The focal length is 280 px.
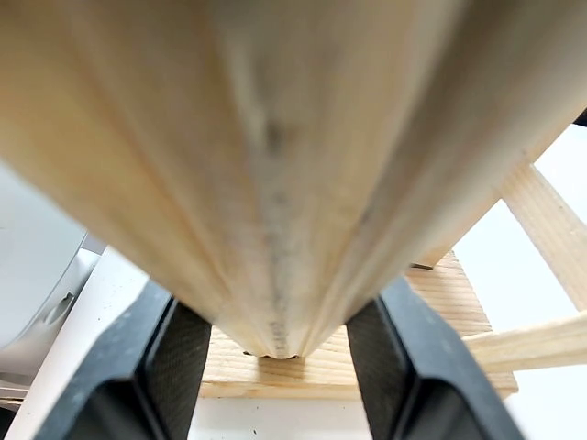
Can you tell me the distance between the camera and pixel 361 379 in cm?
7.5

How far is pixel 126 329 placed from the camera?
0.061 metres

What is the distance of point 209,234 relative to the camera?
47 millimetres

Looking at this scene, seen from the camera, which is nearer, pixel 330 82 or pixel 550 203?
pixel 330 82

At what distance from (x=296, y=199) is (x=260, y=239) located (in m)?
0.011

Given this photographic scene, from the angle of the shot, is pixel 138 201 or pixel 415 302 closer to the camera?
pixel 138 201

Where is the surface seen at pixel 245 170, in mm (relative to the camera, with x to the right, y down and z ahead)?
(-6, -9, 37)

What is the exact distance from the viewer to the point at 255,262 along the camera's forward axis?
0.053 metres

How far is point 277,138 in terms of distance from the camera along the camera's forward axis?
0.110 feet

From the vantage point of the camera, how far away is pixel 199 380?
0.080m

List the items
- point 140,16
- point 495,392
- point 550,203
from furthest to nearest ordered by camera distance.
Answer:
point 550,203 > point 495,392 > point 140,16

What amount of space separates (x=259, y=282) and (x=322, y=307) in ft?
0.064

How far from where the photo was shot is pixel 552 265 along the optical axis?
0.146m

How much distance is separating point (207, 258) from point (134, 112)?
0.028 metres

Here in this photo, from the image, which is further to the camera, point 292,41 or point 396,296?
point 396,296

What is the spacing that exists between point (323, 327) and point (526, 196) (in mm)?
165

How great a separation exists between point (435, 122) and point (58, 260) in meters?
0.223

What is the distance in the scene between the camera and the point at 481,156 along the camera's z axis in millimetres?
38

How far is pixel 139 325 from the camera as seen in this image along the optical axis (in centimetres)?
6.1

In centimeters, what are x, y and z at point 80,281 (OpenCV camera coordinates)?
(-16.4, 3.6, 22.1)

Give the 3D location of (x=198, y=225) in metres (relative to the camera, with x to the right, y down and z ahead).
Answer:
(-0.015, -0.002, 0.045)

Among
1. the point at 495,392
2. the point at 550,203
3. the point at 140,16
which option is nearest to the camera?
the point at 140,16
